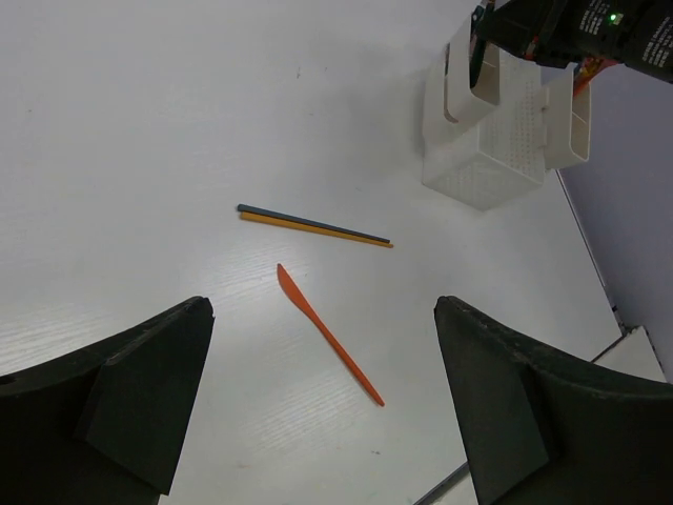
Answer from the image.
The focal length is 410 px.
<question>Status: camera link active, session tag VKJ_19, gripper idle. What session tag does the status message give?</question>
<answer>The session tag is VKJ_19.</answer>
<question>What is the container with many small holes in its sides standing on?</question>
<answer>A flat white surface</answer>
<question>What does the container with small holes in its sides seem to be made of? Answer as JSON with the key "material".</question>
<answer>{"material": "plastic"}</answer>
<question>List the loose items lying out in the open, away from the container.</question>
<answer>Dark stick, yellow-orange stick, orange knife-shaped utensil</answer>
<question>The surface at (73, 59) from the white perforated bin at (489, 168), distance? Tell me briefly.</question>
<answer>My estimate is 45.2 centimetres.</answer>
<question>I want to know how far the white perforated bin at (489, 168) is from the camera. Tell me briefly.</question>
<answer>Roughly 49.8 centimetres.</answer>
